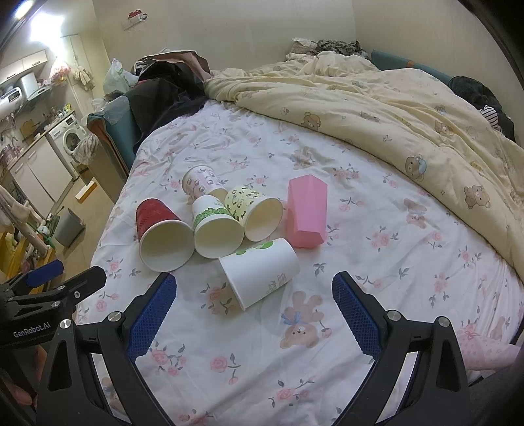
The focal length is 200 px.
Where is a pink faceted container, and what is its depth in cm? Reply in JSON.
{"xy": [306, 211], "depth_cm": 26.8}
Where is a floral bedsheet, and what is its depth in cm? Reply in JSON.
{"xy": [377, 262], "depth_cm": 24.2}
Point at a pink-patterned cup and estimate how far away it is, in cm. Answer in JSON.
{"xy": [201, 182], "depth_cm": 33.1}
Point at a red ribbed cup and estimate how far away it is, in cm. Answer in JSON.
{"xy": [160, 233], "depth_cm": 25.7}
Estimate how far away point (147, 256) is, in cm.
25.4
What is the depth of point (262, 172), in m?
0.415
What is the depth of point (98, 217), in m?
1.192
